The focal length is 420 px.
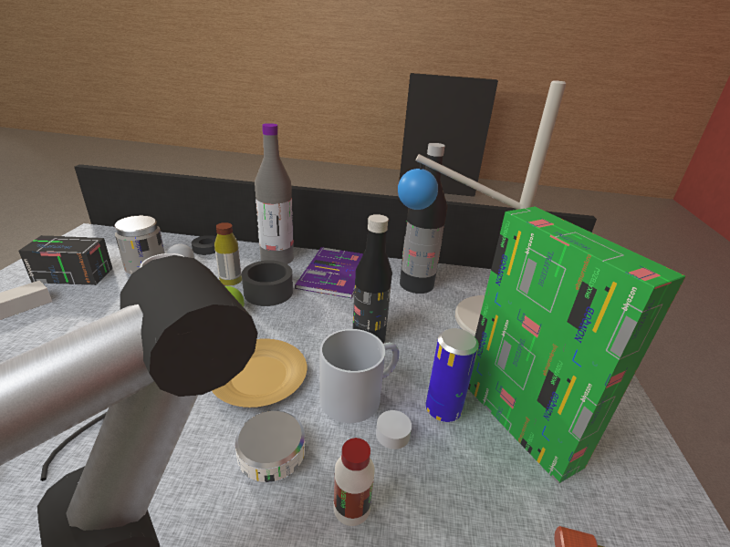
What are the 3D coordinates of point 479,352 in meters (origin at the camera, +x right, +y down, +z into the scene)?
(0.168, 0.116, 0.612)

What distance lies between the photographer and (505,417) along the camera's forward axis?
1.927ft

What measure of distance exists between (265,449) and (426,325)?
39.1 centimetres

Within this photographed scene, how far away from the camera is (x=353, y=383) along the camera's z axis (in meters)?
0.55

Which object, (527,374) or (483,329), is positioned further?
(483,329)

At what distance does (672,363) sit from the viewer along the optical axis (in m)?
1.76

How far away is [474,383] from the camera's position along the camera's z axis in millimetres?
638

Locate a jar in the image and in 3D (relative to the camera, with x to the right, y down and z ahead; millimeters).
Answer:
(138, 241), at (-454, -65, 836)

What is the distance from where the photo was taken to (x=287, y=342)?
726 millimetres

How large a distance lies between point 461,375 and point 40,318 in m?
0.73

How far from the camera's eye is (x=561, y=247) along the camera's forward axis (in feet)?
1.49

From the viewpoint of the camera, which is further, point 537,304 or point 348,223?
point 348,223

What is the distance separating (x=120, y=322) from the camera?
0.24 meters

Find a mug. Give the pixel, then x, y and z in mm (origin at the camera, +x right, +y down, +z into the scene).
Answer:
(353, 387), at (-15, 151, 551)

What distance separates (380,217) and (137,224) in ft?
1.74

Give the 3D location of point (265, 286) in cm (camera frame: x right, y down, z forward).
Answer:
(-18.7, 2.5, 79.1)

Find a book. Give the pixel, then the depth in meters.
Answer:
[330,273], 0.916 meters

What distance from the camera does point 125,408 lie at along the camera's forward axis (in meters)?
0.26

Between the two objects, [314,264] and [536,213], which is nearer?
[536,213]

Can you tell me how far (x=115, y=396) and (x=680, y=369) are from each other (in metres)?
2.10
